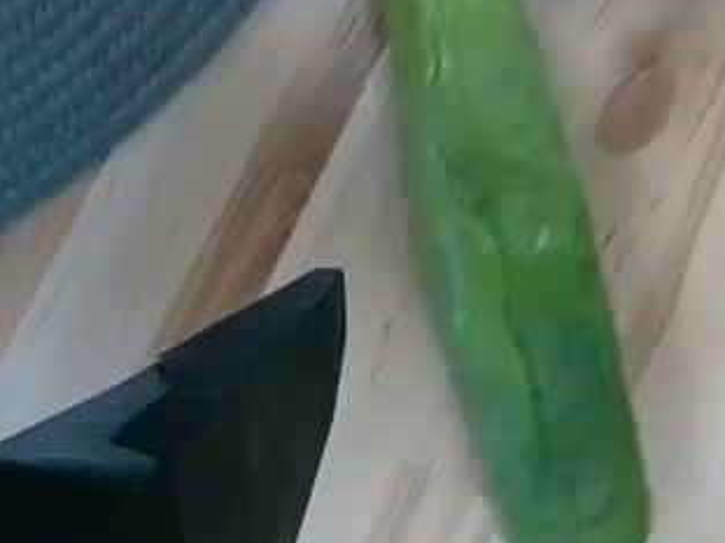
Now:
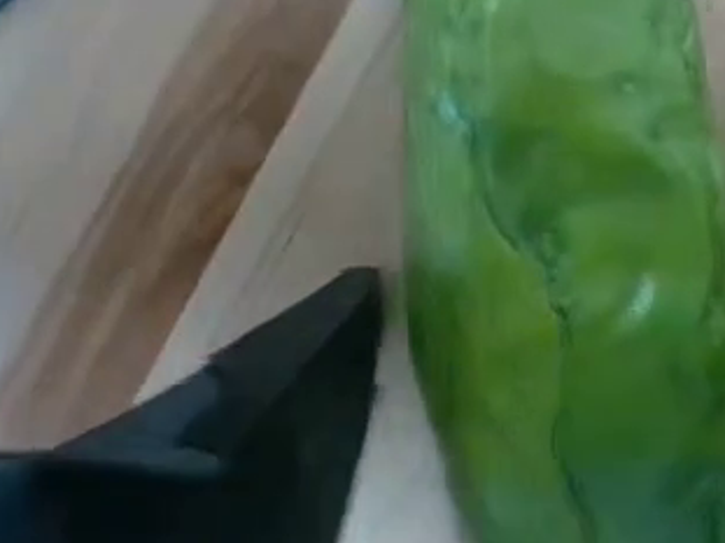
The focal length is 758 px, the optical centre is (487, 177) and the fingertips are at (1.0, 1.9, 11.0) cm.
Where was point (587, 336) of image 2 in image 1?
[515, 260]
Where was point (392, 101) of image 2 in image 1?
[389, 152]
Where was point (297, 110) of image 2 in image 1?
[330, 160]
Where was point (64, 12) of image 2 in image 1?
[194, 109]
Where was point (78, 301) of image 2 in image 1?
[206, 276]
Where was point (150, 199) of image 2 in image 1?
[246, 216]
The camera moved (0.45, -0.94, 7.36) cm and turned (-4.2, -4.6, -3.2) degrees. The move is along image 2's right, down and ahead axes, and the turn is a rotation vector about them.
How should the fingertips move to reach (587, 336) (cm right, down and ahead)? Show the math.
Match in image 1: (515, 260)
Lens distortion: small
With the camera's turn undone = (515, 260) rotated by (4.2, 4.6, 3.2) degrees = (573, 208)
Shift in y = 208 − 336 = -128 px
Pixels from centre = 208 − 177 = 31 px
Depth = (focal length × move down − pixels from centre × move ahead) ÷ shift = (758 × (-0.94) − 31 × 7.36) ÷ (-128) = (-712.52 − 228.16) ÷ (-128) = -940.68 ÷ (-128) = 7.3 cm
Right of the camera = (x − centre x) × depth ÷ focal length = (587 − 487) × 7.3 ÷ 758 = 1.0 cm
Down from the camera = (y − centre y) × depth ÷ focal length = (336 − 177) × 7.3 ÷ 758 = 1.5 cm
Offset = (right, down, depth) − fingertips = (1.0, 1.5, 7.3) − (1.0, 1.9, 11.0) = (0.0, -0.4, -3.7) cm
Is that point where the fingertips would close? maybe
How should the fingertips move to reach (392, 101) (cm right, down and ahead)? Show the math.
Match in image 1: (389, 152)
Lens distortion: small
With the camera's turn undone = (389, 152) rotated by (4.2, 4.6, 3.2) degrees = (453, 93)
Shift in x = 453 − 392 = 61 px
Pixels from centre = 453 − 487 = -34 px
Depth = (focal length × move right − pixels from centre × move ahead) ÷ shift = (758 × 0.45 − (-34) × 7.36) ÷ 61 = (341.1 − (-250.24)) ÷ 61 = 591.34 ÷ 61 = 9.7 cm
Right of the camera = (x − centre x) × depth ÷ focal length = (392 − 487) × 9.7 ÷ 758 = -1.2 cm
Down from the camera = (y − centre y) × depth ÷ focal length = (101 − 177) × 9.7 ÷ 758 = -1.0 cm
Offset = (right, down, depth) − fingertips = (-1.2, -1.0, 9.7) − (1.0, 1.9, 11.0) = (-2.2, -2.9, -1.3) cm
Is that point where the fingertips would close? no
